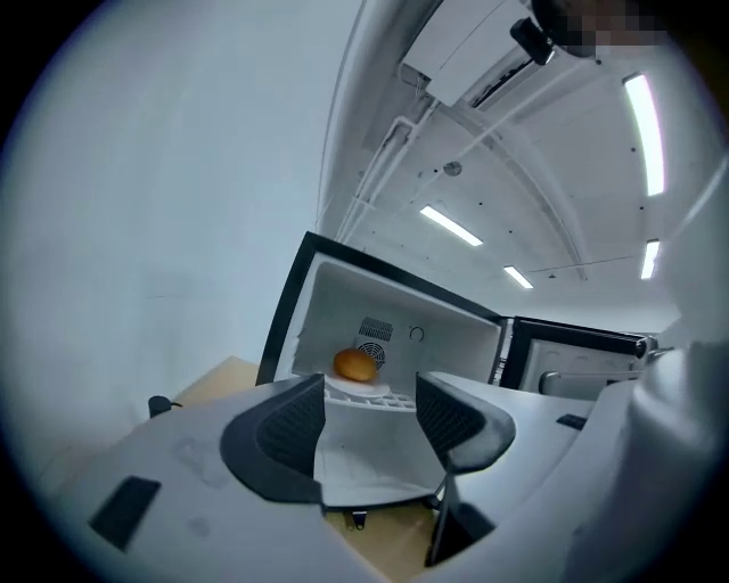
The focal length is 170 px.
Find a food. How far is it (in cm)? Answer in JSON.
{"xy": [353, 364], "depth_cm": 32.2}
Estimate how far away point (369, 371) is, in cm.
32.6
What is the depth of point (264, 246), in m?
0.719
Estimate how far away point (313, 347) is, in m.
0.379
